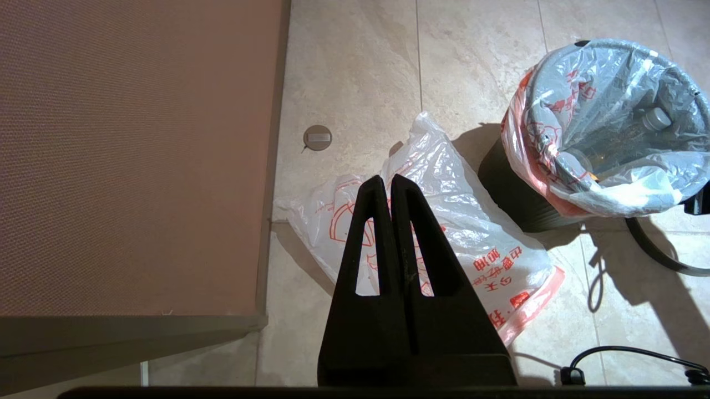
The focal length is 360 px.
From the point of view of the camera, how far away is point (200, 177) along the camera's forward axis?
1.241 feet

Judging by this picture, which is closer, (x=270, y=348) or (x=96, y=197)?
(x=96, y=197)

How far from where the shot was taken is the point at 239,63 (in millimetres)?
501

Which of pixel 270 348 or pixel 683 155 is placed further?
pixel 270 348

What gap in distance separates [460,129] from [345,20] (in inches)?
14.84

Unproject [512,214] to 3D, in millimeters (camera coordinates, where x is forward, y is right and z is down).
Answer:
(614, 270, 17)

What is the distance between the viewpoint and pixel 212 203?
41.2 centimetres

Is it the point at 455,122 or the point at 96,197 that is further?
the point at 455,122

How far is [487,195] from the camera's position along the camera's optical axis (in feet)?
1.991

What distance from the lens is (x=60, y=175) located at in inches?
8.23

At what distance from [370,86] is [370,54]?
8.6cm

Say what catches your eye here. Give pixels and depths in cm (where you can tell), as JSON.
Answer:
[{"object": "bin", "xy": [516, 194], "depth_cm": 57.0}, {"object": "new bag", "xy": [444, 221]}]

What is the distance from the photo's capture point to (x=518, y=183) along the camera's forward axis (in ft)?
1.792

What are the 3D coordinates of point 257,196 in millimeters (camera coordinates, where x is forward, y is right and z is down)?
(591, -155, -13)

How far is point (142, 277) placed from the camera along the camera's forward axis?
28.5 cm

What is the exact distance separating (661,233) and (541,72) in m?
0.494

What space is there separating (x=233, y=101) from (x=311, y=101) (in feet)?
1.035

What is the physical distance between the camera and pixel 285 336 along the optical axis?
0.634 metres
